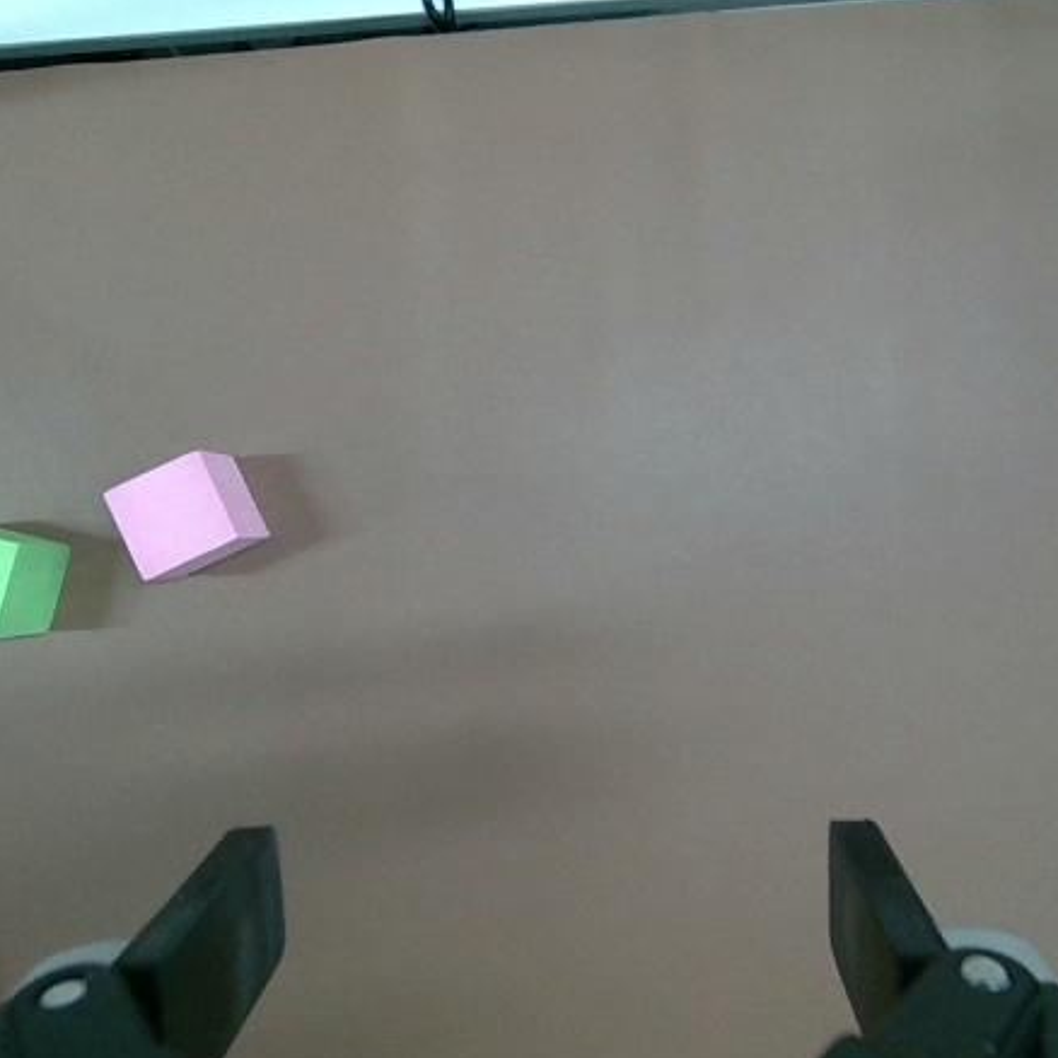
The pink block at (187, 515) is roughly 76 mm across.
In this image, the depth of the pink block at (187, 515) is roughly 558 mm.
